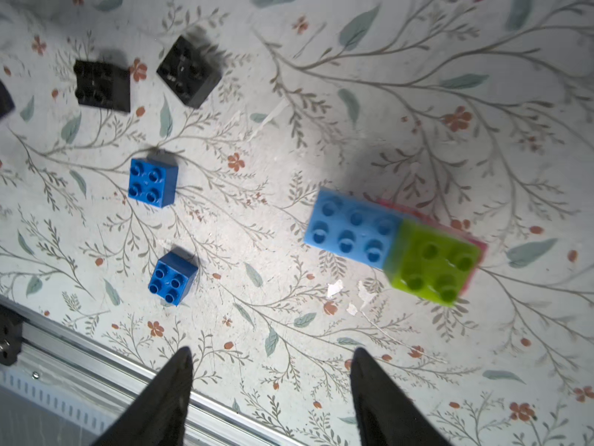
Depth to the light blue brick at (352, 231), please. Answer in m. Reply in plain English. Around 0.147 m.
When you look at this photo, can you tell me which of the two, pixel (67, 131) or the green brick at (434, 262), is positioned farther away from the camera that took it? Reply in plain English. Pixel (67, 131), I'd say.
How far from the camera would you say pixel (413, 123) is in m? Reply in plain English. Pixel (413, 123) sits about 0.185 m away.
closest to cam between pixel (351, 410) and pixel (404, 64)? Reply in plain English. Pixel (404, 64), by the look of it.
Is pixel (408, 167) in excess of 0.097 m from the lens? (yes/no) Yes.
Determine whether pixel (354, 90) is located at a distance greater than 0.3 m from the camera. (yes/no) No.
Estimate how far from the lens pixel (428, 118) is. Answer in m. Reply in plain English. It's roughly 0.183 m from the lens.
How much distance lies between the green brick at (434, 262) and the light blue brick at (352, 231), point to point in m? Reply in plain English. It's about 0.042 m.
